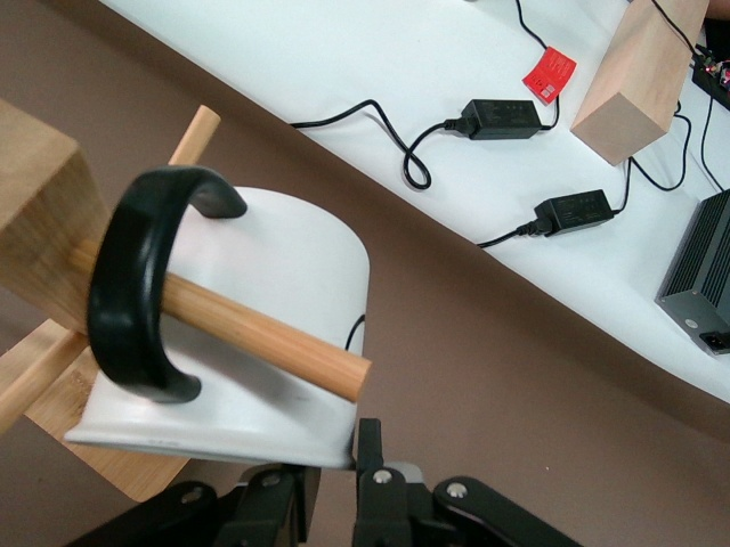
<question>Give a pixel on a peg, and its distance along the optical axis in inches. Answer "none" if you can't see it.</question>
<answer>269,337, 4 inches</answer>
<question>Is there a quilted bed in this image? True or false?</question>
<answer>false</answer>
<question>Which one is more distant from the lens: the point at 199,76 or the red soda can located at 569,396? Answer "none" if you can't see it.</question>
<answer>none</answer>
